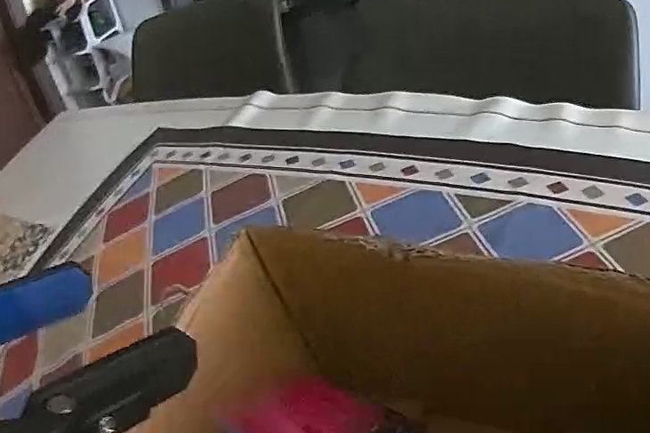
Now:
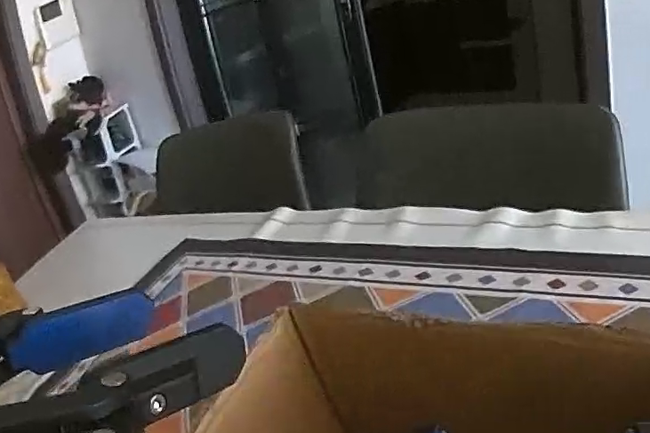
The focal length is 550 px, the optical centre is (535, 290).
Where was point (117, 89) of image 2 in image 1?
out of view
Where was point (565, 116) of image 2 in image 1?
[575, 5]
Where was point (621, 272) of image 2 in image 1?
[630, 180]
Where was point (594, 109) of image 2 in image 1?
[607, 1]
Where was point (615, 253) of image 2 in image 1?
[624, 158]
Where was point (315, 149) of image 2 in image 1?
[301, 28]
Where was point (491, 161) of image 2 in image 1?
[492, 46]
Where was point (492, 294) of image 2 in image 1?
[485, 195]
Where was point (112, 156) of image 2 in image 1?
[93, 42]
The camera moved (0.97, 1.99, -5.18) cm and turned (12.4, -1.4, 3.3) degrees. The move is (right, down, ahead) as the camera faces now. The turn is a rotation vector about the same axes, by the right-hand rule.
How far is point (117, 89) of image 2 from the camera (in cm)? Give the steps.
Match in image 1: out of view, so can't triangulate
Depth by eye ~ 159.5 cm
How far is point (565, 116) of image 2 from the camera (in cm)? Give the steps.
Match in image 1: (575, 5)
Lens distortion: too large to triangulate
Depth by eye ~ 66.2 cm
